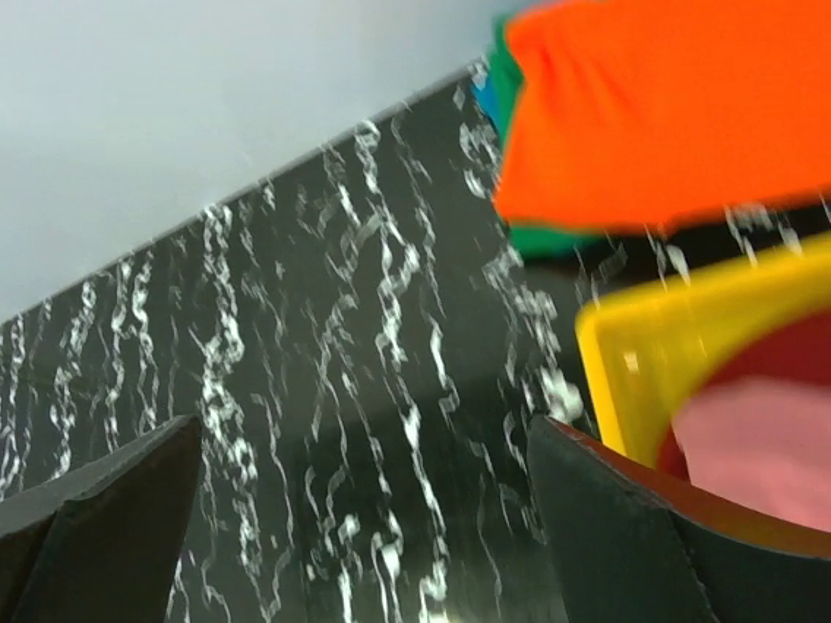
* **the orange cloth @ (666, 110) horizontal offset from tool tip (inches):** 8 to the right
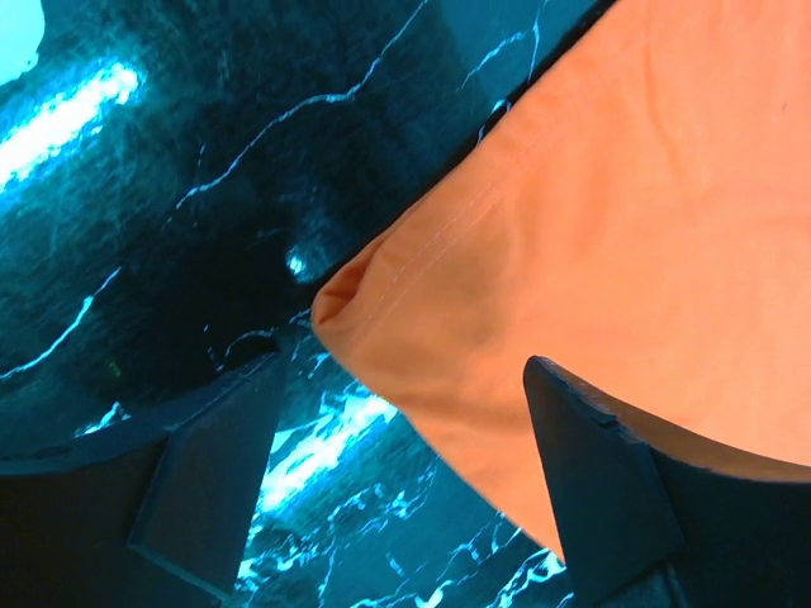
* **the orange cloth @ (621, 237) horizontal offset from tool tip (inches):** 3 to the right
